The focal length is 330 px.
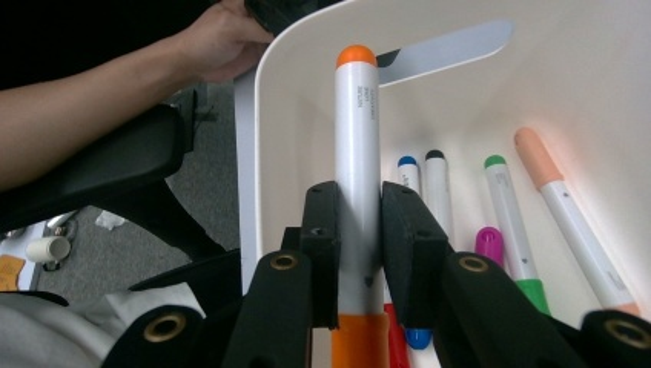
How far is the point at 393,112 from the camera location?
0.228 meters

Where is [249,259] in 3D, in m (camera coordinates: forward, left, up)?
(0.278, 0.064, -0.063)

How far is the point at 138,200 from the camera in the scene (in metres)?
0.391

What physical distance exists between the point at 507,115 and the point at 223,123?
3.909 ft

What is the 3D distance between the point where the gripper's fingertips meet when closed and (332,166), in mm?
111

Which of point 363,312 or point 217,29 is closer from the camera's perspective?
point 363,312

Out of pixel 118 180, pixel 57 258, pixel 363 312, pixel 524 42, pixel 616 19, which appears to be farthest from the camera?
pixel 57 258

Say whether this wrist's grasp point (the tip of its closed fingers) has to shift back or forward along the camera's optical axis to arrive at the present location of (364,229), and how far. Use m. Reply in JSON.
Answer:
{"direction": "back", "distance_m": 0.023}

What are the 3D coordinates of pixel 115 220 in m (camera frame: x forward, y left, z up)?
(1.192, 0.754, -0.129)

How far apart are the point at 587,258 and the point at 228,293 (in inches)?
13.11

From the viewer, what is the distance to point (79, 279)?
1122 mm

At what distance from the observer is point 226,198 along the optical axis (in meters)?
1.138

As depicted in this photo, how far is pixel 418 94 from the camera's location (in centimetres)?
21.5

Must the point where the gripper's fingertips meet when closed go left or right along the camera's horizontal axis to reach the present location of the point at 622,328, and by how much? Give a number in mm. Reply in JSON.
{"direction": "right", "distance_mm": 38}

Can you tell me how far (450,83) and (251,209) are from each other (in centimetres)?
19.0

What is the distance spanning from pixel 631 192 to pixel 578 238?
38 mm

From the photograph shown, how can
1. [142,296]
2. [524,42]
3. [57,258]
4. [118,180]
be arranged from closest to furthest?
1. [524,42]
2. [118,180]
3. [142,296]
4. [57,258]

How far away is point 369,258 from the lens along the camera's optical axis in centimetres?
8.7

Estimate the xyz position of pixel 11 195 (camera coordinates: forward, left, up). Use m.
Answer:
(0.329, 0.312, -0.011)

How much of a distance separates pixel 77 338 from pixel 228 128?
3.384ft

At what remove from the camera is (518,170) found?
0.237m

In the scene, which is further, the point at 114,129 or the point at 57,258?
the point at 57,258

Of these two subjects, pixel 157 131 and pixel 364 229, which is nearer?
pixel 364 229

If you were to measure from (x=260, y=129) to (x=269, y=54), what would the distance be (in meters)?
0.041

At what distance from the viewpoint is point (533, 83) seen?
0.688ft

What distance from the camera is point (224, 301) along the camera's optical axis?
0.372 m

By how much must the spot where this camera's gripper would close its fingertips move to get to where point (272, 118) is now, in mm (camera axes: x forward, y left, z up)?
(43, 33, 37)
